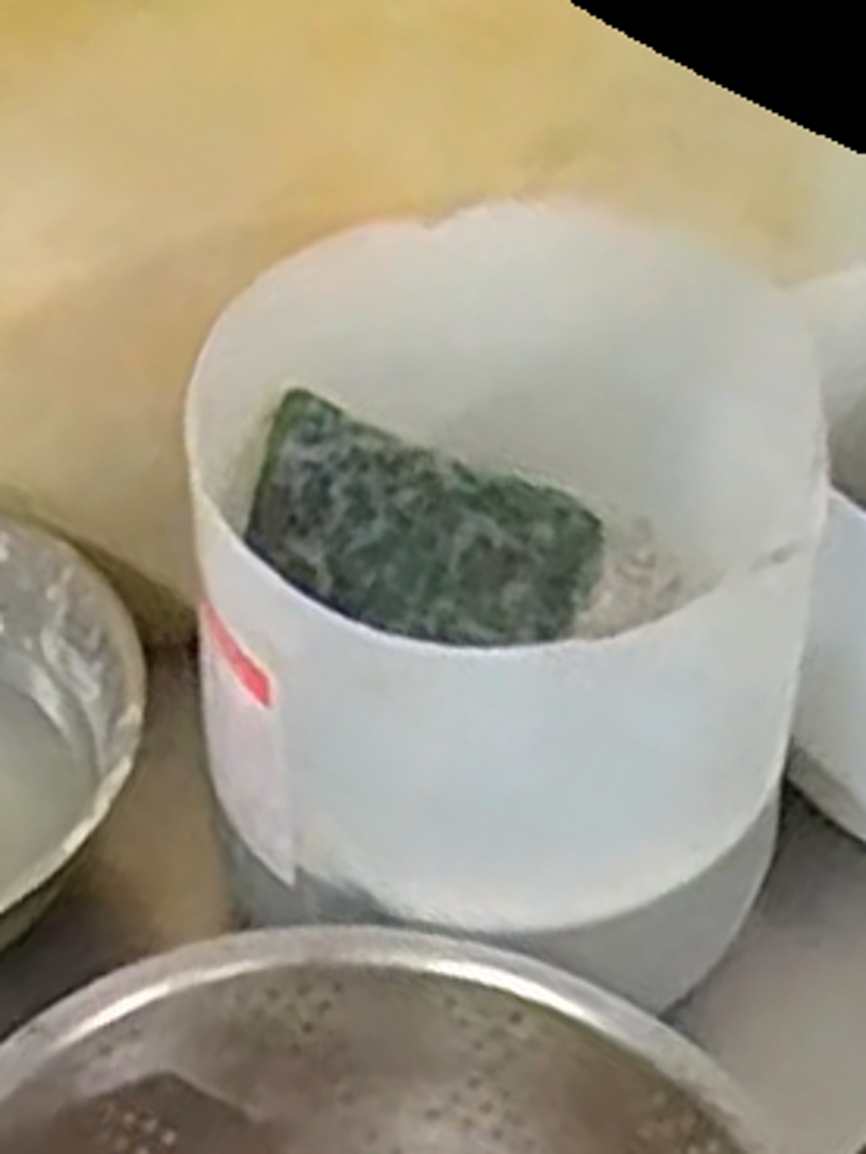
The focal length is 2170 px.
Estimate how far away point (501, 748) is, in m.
0.483
